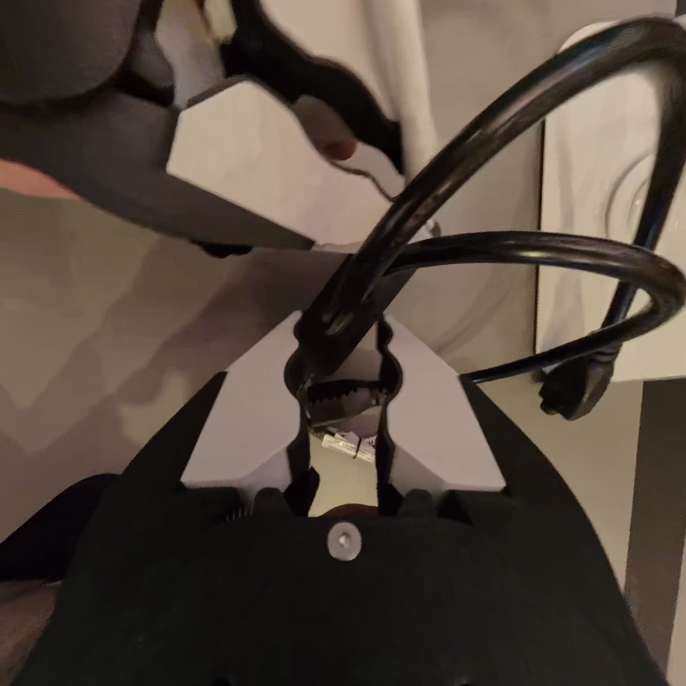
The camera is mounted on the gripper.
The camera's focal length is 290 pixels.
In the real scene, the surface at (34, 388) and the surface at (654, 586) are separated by 53.5 cm, point to point.
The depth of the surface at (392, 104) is 8.6 cm.
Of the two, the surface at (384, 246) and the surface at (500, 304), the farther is the surface at (500, 304).
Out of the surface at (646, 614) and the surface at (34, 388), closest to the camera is the surface at (34, 388).
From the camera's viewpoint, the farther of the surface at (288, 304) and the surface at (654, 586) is the surface at (654, 586).
